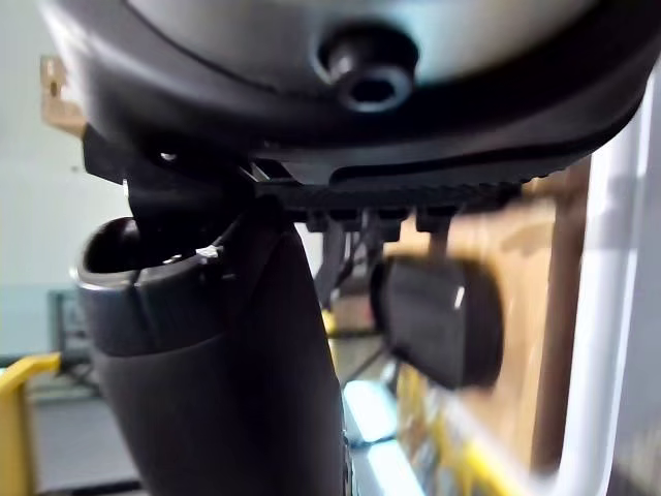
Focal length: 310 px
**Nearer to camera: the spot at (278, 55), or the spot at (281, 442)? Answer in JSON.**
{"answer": "spot at (278, 55)"}

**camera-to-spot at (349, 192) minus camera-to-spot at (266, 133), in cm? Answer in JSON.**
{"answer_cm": 2.2}

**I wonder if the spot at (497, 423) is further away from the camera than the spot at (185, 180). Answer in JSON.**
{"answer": true}

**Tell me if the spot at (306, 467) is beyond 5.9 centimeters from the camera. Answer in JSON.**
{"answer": true}

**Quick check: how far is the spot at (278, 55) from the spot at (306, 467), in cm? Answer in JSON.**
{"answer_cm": 8.5}

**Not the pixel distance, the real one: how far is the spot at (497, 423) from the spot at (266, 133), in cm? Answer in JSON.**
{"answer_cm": 32.6}

